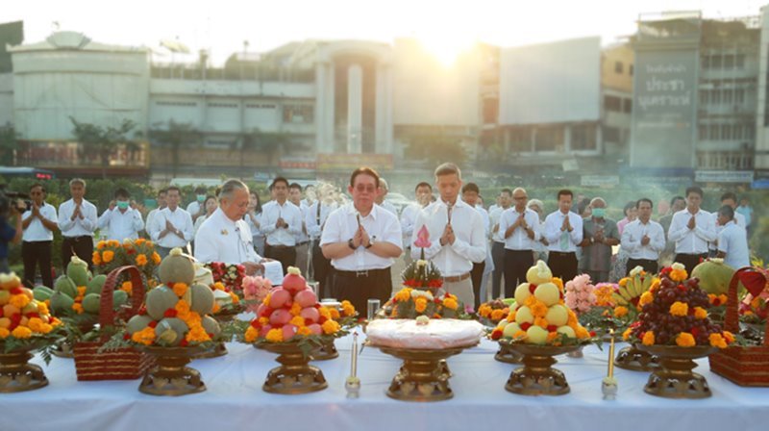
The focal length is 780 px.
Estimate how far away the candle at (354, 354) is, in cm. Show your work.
Edge pixels: (355, 331), (352, 377)
Actual size ≈ 17.4 cm
Apparent size = √((355 − 352)² + (377 − 331)²) = 46 px
Distance = focal length × actual size / apparent size = 780 × 17.4 / 46 = 295.0 cm
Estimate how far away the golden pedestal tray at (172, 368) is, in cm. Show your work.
Edge pixels: (138, 386), (206, 386)
Actual size ≈ 25.7 cm
Apparent size = 206 − 138 = 68 px
Distance = focal length × actual size / apparent size = 780 × 25.7 / 68 = 294.8 cm
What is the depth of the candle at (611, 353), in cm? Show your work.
Edge pixels: (613, 331), (610, 378)
Actual size ≈ 17.9 cm
Apparent size = √((613 − 610)² + (378 − 331)²) = 47 px
Distance = focal length × actual size / apparent size = 780 × 17.9 / 47 = 297.1 cm
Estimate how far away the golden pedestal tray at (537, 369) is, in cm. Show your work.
Edge pixels: (508, 345), (578, 345)
Actual size ≈ 27.5 cm
Apparent size = 578 − 508 = 70 px
Distance = focal length × actual size / apparent size = 780 × 27.5 / 70 = 306.4 cm
